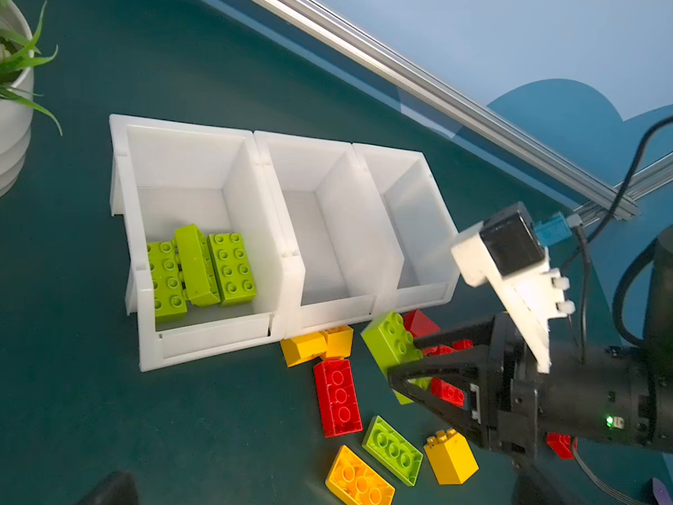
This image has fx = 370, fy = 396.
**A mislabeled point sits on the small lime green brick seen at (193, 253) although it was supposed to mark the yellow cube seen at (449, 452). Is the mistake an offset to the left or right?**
left

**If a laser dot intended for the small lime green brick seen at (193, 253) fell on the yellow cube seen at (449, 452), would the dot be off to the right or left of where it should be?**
right

